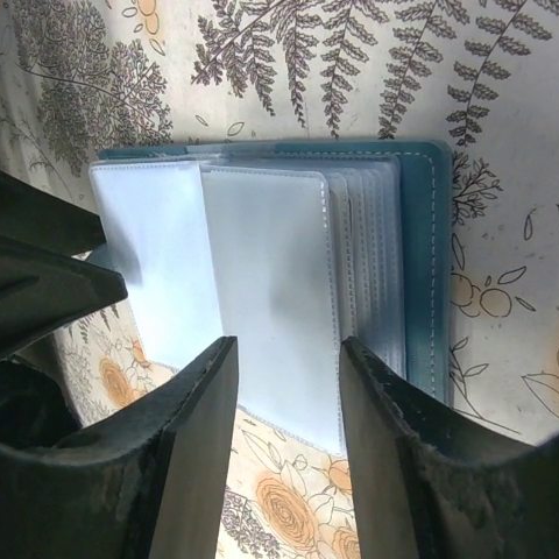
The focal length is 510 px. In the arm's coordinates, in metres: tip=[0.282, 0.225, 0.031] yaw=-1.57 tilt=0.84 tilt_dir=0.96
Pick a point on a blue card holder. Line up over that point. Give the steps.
Blue card holder: pixel (424, 156)
Going straight down, the gripper lands at: (310, 333)
Offset right in the image ≈ 0.024 m
Offset up in the image ≈ 0.055 m
Image right, in the arm's axes = (cos(yaw), sin(yaw)) = (cos(-1.57), sin(-1.57)) = (0.001, -1.000)
Image up, in the arm's axes = (-sin(yaw), cos(yaw)) = (1.000, 0.001)
Move = offset right × image right + offset up × image up = 0.024 × (0.001, -1.000) + 0.055 × (1.000, 0.001) = (0.055, -0.024) m
Target = tip + move = (0.282, 0.225) + (0.055, -0.024) = (0.337, 0.201) m
Length of the move = √(0.055² + (-0.024)²) = 0.060 m
Lined up already (within 0.02 m)? 0.060 ≥ 0.02, so no
